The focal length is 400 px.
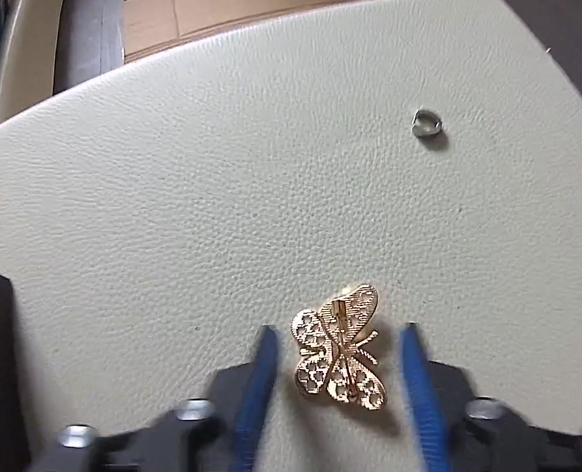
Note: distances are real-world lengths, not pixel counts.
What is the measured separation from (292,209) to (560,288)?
4.42 inches

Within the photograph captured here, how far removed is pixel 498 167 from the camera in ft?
0.497

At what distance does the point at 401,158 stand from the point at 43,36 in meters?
0.769

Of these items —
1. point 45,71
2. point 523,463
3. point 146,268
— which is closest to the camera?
point 523,463

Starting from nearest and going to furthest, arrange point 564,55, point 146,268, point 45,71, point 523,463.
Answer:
1. point 523,463
2. point 146,268
3. point 564,55
4. point 45,71

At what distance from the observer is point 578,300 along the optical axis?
13.1cm

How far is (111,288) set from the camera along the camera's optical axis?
140 millimetres

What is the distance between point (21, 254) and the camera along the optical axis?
0.474 feet

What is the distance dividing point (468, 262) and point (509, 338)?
3.3cm

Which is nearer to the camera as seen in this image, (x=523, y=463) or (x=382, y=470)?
(x=523, y=463)

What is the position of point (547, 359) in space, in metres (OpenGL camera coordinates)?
(0.096, -0.048, -0.125)

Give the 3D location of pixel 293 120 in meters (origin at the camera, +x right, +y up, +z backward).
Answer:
(0.001, 0.048, -0.161)

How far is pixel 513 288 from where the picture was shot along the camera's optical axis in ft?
0.443

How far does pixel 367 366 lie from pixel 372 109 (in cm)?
10.4

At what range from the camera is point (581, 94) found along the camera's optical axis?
1.558ft

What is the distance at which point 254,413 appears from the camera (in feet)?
0.279

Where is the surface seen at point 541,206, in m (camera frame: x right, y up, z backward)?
(0.105, 0.013, -0.145)

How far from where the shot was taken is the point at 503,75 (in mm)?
168

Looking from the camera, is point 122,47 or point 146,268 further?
point 122,47

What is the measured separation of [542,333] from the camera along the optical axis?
12.8 centimetres

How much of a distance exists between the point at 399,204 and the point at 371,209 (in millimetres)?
11

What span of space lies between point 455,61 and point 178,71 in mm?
133

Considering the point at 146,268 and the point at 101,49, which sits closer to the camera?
the point at 146,268
